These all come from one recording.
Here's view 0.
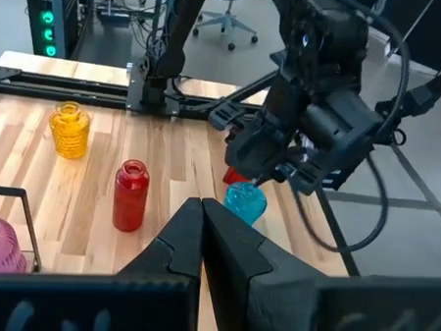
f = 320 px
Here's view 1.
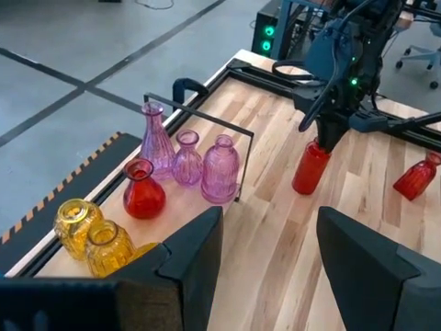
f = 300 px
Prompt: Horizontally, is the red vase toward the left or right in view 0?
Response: left

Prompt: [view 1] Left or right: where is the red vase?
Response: right

